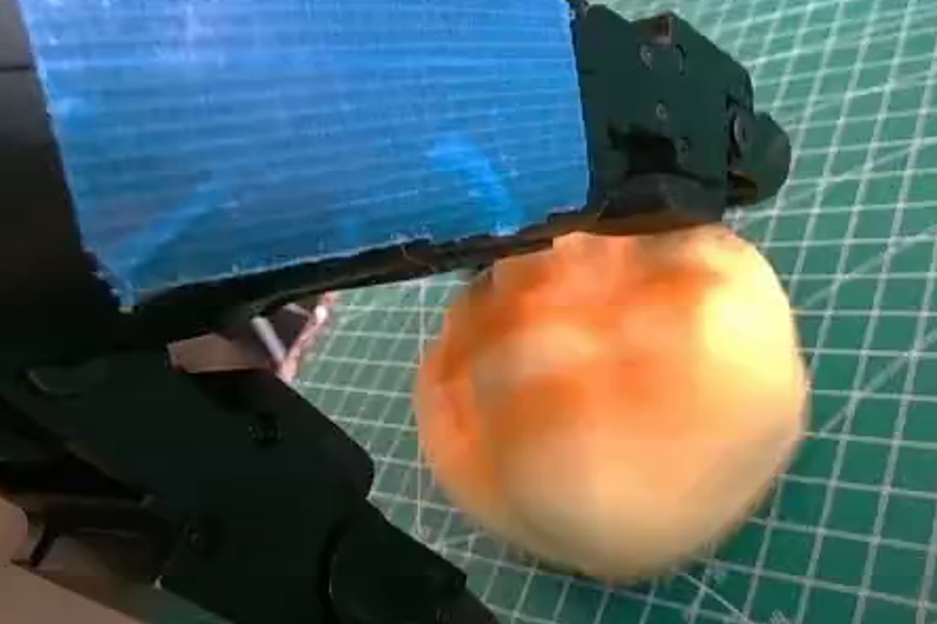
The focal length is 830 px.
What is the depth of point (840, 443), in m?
0.156
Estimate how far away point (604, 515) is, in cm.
13.7
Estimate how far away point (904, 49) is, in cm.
20.6
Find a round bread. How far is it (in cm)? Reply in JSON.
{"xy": [615, 403], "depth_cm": 13.5}
